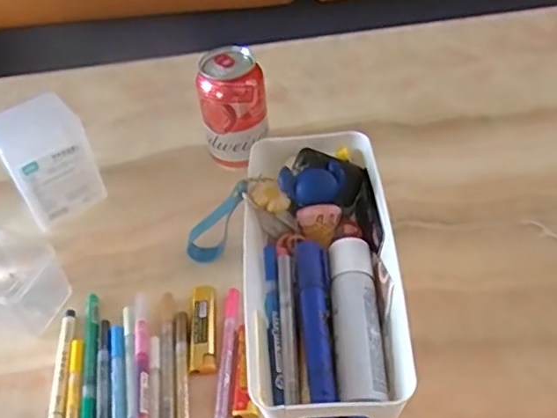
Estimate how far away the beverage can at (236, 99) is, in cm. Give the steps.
Endpoints: (220, 47), (244, 167)
True span ~ 12.2 cm
Apparent span = sqrt((244 - 220)**2 + (167 - 47)**2) = 122 px
Focal length ~ 610 px
Depth = focal length * true span / apparent span = 610 * 12.2 / 122 = 61.0 cm
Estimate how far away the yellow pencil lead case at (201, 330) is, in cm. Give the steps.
Endpoints: (202, 286), (202, 374)
True span ~ 7.1 cm
Apparent span = 374 - 286 = 88 px
Depth = focal length * true span / apparent span = 610 * 7.1 / 88 = 49.2 cm
